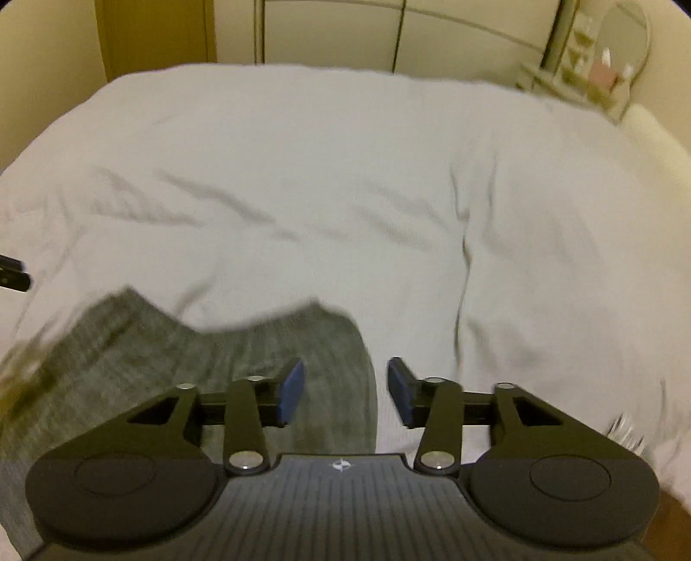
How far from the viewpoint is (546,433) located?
55mm

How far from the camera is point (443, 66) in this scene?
4.229 feet

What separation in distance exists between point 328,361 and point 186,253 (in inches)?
8.88

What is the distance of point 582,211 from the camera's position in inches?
13.86

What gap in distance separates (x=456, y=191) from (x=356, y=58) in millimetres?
1429

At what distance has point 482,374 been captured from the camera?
27.1 cm

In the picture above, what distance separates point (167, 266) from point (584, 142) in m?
0.770

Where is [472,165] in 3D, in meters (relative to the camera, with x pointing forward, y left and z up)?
(0.413, -0.189, 0.188)

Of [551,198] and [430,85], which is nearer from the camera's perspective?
[551,198]

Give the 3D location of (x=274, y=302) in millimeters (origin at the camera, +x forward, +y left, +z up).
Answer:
(331, 75, -10)

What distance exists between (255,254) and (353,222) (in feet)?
0.418

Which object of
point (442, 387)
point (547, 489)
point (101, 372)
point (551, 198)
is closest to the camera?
point (547, 489)

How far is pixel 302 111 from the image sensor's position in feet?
1.826

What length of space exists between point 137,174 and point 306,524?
57.2 centimetres

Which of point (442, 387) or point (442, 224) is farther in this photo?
point (442, 224)

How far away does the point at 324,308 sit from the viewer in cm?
32.4

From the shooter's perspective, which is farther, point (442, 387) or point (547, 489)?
point (442, 387)

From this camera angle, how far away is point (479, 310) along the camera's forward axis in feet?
0.988

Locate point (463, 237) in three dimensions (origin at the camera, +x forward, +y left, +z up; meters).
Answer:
(0.349, -0.140, 0.066)

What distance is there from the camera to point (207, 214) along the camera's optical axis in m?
0.395

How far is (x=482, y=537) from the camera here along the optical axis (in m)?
0.034

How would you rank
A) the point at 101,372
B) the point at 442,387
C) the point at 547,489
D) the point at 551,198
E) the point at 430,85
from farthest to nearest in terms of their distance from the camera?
the point at 430,85 > the point at 551,198 > the point at 101,372 > the point at 442,387 > the point at 547,489

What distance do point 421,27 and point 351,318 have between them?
1613 millimetres
